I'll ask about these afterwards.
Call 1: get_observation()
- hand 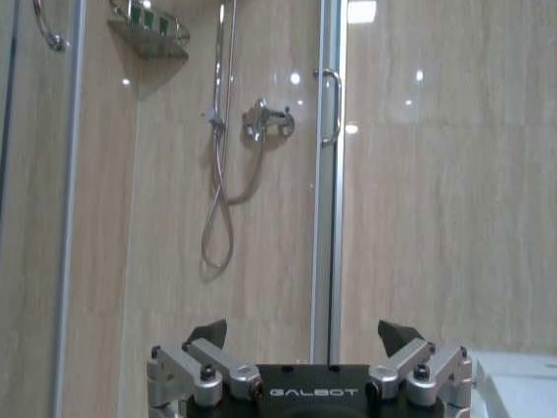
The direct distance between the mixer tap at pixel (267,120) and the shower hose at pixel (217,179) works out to 0.27 m.
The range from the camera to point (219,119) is 1.22 m.
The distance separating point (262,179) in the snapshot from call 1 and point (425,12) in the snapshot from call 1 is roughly 0.78 m.
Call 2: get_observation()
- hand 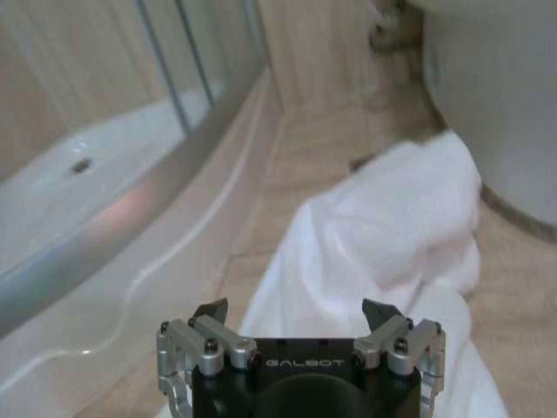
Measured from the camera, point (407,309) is 0.33 m away.
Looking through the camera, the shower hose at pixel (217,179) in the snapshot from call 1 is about 1.27 m away.
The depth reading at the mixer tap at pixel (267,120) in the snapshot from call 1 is 1.20 m.
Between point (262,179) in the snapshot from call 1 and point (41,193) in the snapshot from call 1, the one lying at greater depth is point (262,179) in the snapshot from call 1.
